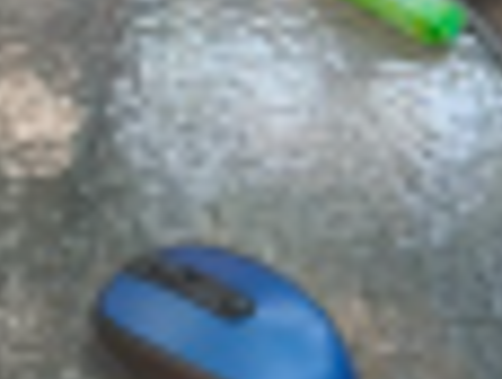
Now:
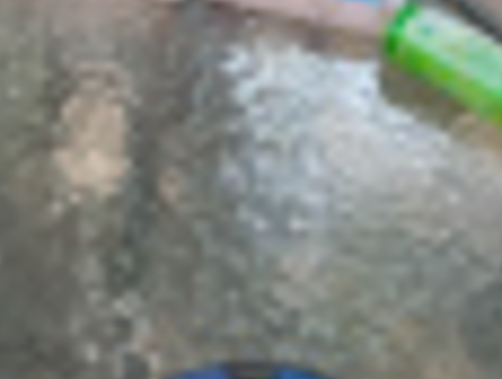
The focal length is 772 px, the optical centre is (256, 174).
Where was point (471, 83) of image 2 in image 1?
[393, 5]
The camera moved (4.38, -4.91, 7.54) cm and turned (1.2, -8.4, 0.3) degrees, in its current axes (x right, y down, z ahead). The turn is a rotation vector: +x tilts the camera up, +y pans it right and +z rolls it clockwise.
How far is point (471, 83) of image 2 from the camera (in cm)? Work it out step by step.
Same point in image 1: (393, 5)
Lens distortion: too large to triangulate
Depth: about 36.2 cm
